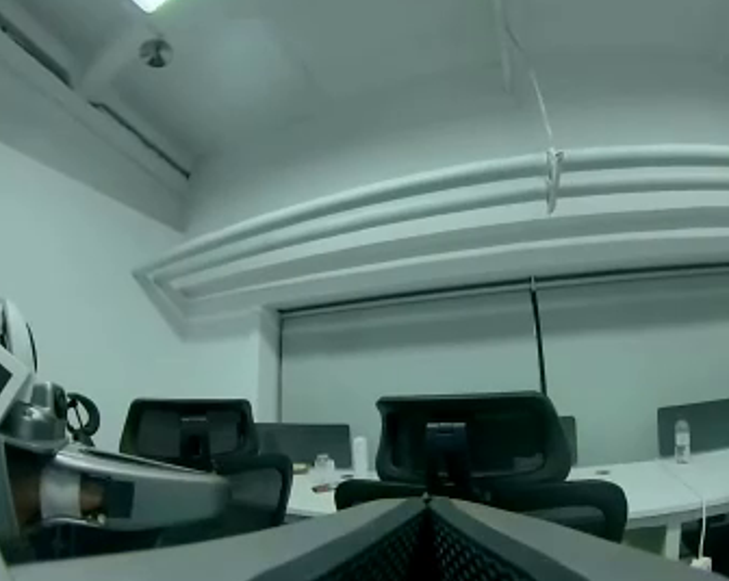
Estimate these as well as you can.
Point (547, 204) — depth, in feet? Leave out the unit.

4.5

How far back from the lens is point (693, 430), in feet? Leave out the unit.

2.9

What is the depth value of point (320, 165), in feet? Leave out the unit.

7.4

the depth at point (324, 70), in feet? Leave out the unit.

7.1

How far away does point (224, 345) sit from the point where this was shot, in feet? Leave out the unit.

7.4

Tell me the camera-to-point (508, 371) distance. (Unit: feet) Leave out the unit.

5.3

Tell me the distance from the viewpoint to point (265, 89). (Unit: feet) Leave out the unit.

7.6

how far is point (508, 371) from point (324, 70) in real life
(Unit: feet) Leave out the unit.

7.5

